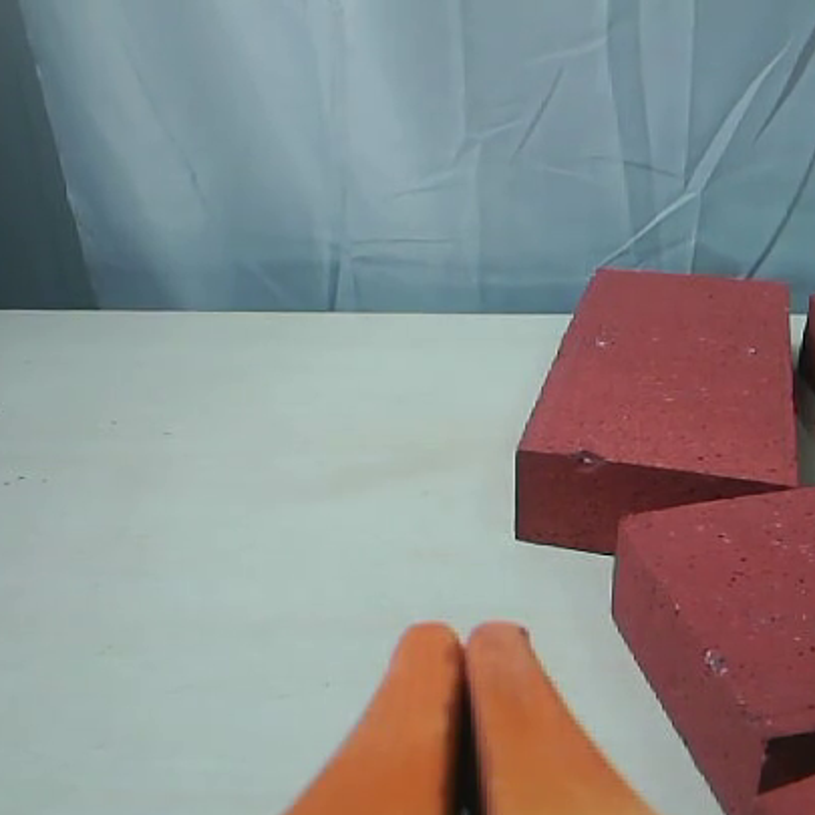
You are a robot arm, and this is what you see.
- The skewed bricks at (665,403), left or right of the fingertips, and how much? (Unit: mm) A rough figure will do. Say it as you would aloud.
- right: one hundred one millimetres
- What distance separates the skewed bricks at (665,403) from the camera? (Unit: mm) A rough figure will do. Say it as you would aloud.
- four hundred seventy-five millimetres
